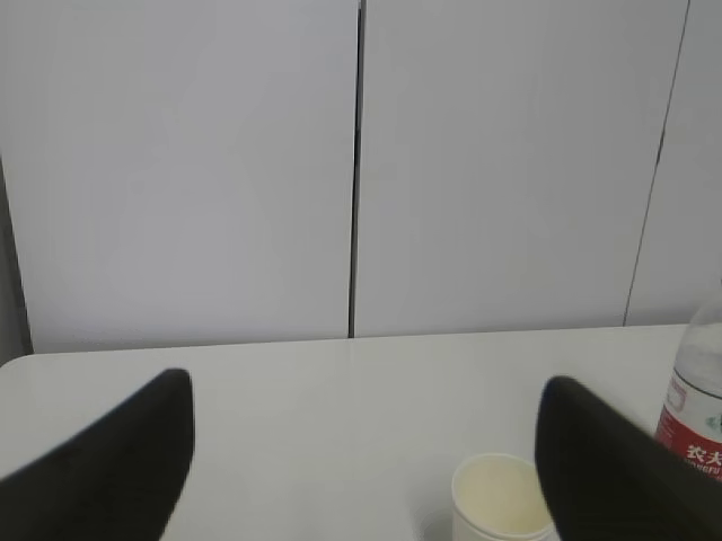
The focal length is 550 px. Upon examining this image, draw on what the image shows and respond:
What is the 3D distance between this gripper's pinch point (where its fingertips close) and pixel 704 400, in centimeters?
41.4

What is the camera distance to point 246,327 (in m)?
0.720

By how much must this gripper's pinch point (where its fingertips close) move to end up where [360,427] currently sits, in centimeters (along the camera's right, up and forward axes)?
(-0.3, -14.3, 43.2)

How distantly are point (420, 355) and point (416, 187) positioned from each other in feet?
0.684

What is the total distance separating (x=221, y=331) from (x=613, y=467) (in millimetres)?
669

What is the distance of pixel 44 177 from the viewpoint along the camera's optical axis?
24.44 inches

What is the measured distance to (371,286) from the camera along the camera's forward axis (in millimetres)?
723

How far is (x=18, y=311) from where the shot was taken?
0.693 metres

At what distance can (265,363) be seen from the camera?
658 mm

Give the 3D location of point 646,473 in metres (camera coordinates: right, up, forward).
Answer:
(0.042, -0.033, 0.082)

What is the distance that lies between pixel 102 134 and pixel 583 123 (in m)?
0.562

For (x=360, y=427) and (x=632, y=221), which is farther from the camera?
(x=632, y=221)

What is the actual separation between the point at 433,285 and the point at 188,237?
1.040ft

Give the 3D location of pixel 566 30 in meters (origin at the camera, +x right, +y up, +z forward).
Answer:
(0.236, 0.253, 0.641)

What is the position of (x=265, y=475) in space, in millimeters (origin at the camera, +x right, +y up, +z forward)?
(-83, -194, 486)

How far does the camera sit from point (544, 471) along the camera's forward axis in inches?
4.57

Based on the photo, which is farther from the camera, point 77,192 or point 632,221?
point 632,221

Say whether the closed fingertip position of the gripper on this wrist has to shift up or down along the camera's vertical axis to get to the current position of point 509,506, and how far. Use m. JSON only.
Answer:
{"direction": "down", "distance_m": 0.152}

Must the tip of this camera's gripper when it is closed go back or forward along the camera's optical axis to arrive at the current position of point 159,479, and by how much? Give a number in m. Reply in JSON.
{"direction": "back", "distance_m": 0.019}

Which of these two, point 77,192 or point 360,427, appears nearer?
point 360,427

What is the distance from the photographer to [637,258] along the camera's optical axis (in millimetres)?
767

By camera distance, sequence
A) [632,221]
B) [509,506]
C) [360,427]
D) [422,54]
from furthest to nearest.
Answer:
1. [632,221]
2. [422,54]
3. [360,427]
4. [509,506]

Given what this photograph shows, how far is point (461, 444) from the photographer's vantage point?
0.535 m

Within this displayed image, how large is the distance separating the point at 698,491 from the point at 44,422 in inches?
23.57

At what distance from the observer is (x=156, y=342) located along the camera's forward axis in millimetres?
711

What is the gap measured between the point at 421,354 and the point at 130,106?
442mm

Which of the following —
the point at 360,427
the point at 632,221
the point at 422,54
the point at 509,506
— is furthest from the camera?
the point at 632,221
